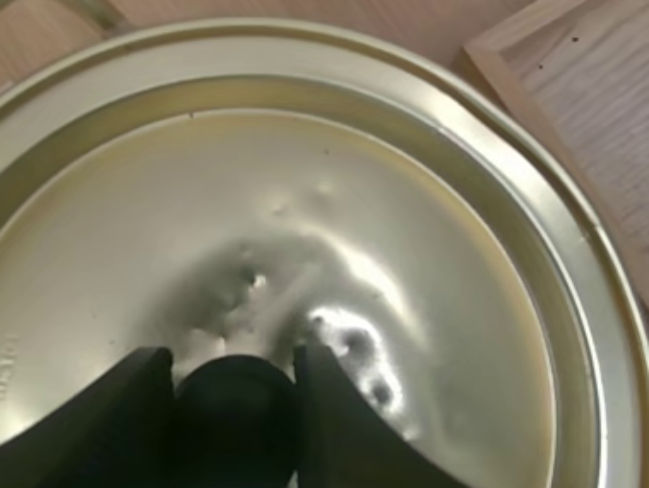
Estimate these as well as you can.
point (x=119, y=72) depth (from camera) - 14.5cm.
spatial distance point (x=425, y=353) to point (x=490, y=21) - 13.7cm.
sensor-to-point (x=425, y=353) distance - 14.3cm.
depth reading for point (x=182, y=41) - 14.6cm.
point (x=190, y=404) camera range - 12.0cm.
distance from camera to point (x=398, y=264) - 14.6cm.
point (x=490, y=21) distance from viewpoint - 22.9cm.
